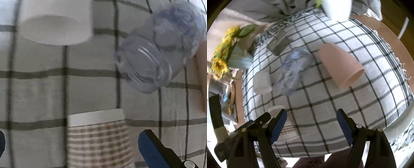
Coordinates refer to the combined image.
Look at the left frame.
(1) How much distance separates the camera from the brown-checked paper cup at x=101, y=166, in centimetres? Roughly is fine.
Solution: 11cm
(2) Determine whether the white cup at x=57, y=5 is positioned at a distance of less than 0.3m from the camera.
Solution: yes
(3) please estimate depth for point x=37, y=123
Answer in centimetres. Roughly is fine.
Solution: 15cm
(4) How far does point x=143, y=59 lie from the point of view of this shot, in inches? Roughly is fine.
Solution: 6in
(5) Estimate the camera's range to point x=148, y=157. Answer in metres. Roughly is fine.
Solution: 0.09m
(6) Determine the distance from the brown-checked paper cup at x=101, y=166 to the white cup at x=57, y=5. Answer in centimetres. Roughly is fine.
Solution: 13cm
